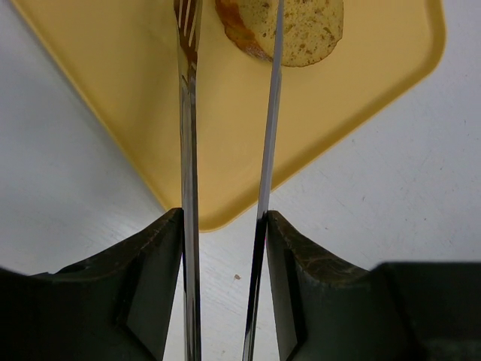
Q: Which direction in the camera image, right or left, would you advise sending the gripper so it ends up farther from the bread located at <293, 26>?
A: Left.
Q: The tray located at <113, 89> gets reached by a sideways scan starting at the image centre if the scan goes which way, left or right?
A: Left.
